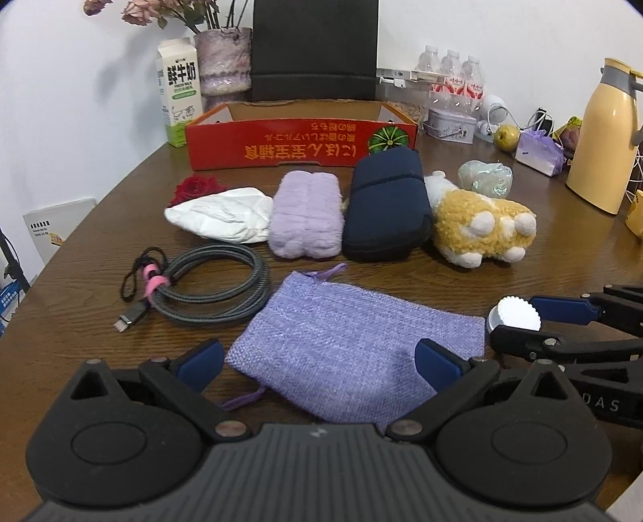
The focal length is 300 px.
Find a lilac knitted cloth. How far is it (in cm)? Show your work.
Pixel: (306, 221)
Opposite edges: (273, 212), (343, 219)
Span in pixels = √((343 − 273)² + (219 − 212)²) = 70 px
True span ≈ 5.4 cm
Distance = focal length × true span ÷ span in pixels = 300 × 5.4 ÷ 70 = 23.1 cm
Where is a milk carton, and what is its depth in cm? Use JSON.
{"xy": [177, 68], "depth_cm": 43.1}
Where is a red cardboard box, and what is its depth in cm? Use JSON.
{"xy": [326, 133], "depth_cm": 37.2}
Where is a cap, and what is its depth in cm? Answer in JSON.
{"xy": [512, 310], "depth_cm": 17.3}
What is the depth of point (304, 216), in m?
0.22
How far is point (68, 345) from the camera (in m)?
0.16
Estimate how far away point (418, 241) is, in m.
0.21
